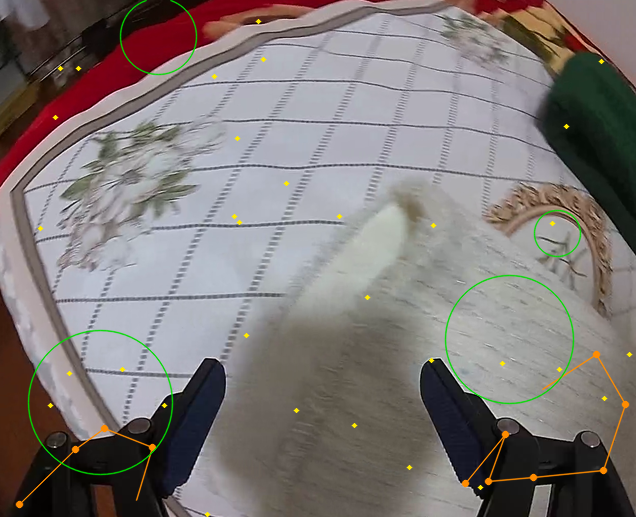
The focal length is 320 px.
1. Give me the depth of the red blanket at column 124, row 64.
26.3 centimeters
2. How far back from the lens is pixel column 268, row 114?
24.5 centimeters
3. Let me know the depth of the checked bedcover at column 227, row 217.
21.1 centimeters
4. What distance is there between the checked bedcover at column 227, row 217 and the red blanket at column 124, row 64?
26.5 centimeters
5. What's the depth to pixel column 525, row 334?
20.1 centimeters
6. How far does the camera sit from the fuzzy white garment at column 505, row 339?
19.8 centimeters
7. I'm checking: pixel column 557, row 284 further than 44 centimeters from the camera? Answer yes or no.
No
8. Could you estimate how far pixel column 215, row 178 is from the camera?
22.1 centimeters
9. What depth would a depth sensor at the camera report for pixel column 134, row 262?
19.6 centimeters
